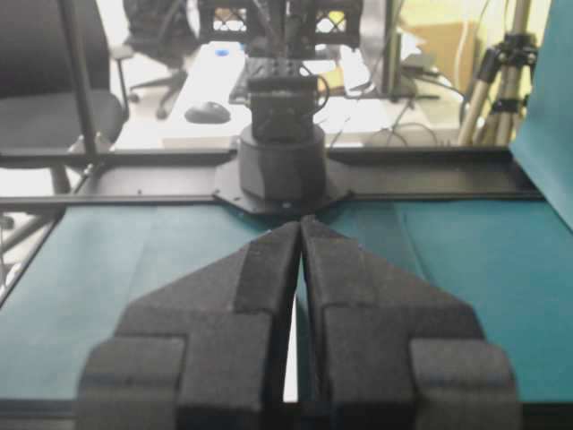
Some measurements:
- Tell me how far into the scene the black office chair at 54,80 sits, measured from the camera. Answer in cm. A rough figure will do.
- 181 centimetres
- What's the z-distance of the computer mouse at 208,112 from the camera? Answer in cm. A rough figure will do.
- 131 centimetres
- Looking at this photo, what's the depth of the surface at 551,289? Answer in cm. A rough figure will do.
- 54 centimetres
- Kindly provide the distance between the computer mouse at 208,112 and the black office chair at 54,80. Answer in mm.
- 764 millimetres
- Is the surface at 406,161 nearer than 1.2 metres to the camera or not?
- Yep
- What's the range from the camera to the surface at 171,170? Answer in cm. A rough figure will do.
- 76 centimetres
